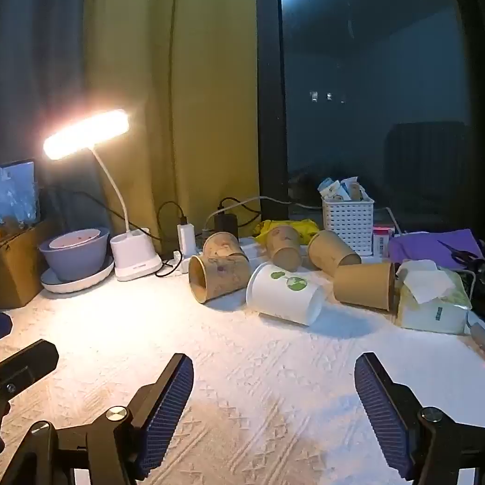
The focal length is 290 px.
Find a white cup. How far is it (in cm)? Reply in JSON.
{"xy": [276, 292], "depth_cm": 34.7}
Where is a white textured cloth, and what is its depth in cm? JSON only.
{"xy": [273, 474], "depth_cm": 18.0}
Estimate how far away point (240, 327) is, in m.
0.370
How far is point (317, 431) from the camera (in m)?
0.217
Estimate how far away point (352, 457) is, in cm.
18.9
